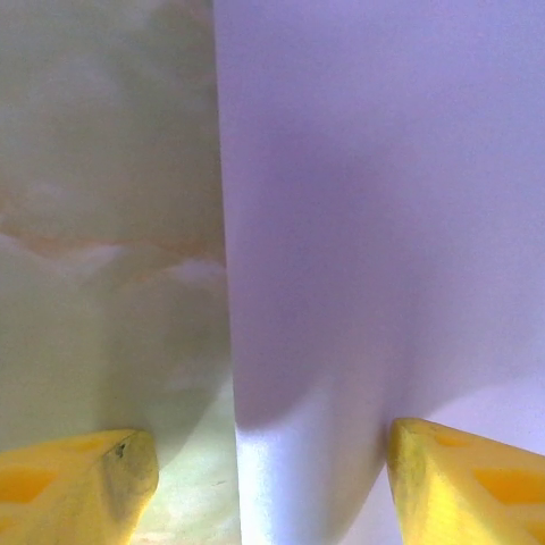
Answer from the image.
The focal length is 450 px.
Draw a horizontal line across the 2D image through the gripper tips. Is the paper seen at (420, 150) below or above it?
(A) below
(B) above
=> B
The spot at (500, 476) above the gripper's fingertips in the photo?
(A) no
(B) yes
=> A
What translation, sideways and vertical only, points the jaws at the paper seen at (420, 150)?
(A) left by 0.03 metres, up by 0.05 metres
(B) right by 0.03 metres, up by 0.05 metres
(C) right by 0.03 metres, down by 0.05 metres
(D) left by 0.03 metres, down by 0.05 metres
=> B
